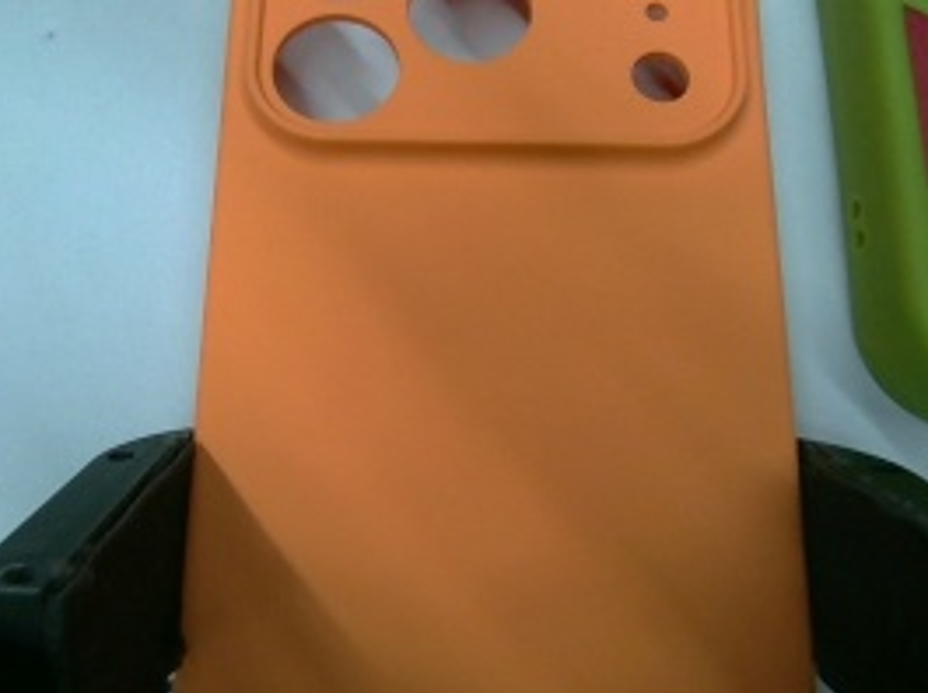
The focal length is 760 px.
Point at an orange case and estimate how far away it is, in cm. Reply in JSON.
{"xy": [499, 645], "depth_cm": 7.9}
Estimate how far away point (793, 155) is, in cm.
11.3
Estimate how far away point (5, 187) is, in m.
0.115
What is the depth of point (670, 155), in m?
0.090
